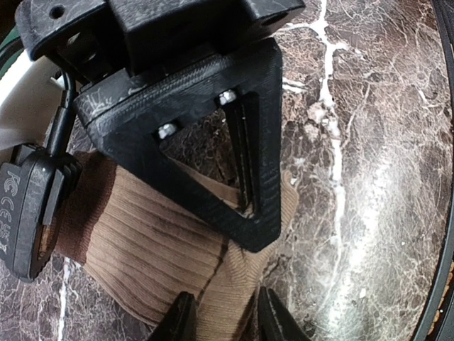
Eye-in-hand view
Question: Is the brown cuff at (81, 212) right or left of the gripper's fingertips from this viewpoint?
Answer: left

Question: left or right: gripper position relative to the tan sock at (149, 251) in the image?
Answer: right

